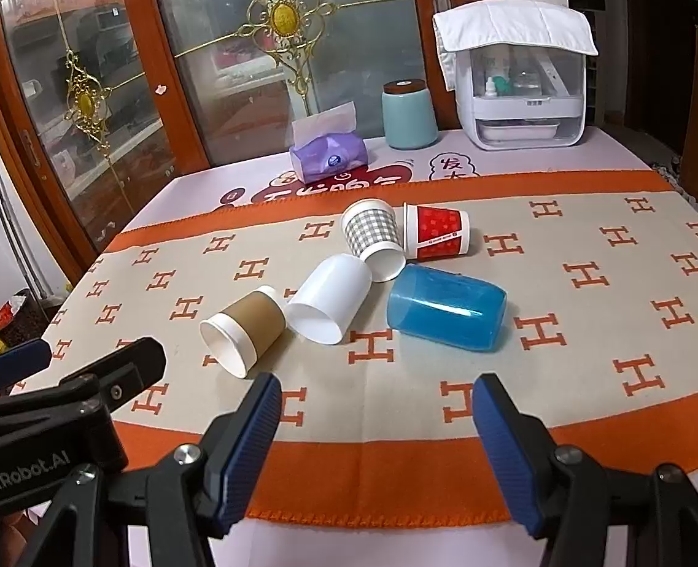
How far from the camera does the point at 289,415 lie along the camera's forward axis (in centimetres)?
33.5

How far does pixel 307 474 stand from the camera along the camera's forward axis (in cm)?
28.7

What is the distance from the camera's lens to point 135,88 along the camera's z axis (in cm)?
86.1

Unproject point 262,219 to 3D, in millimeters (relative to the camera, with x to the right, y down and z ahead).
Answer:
(-151, -109, 635)

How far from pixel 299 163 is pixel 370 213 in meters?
0.30

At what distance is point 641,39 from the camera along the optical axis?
1922 millimetres

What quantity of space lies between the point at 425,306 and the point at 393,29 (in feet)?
2.28

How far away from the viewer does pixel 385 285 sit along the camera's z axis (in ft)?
1.46

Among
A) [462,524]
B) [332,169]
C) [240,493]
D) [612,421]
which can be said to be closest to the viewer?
[240,493]

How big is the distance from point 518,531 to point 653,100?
3.50m

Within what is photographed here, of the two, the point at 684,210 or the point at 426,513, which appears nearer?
the point at 426,513

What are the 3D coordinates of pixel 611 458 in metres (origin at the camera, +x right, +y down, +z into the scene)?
(0.210, 0.144, 0.226)

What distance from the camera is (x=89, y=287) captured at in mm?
611

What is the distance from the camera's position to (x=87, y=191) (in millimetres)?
1275

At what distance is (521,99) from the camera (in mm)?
578

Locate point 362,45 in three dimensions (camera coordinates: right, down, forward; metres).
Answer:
(0.022, -0.544, 0.733)

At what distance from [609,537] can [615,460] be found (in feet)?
0.22

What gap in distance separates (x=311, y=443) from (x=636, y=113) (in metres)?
3.73

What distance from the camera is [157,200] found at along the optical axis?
0.85 metres

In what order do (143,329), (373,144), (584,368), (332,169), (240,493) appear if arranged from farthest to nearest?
(373,144)
(332,169)
(143,329)
(584,368)
(240,493)

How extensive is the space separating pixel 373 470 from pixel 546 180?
0.53 m

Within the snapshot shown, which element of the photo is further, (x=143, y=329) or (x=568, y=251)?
(x=143, y=329)
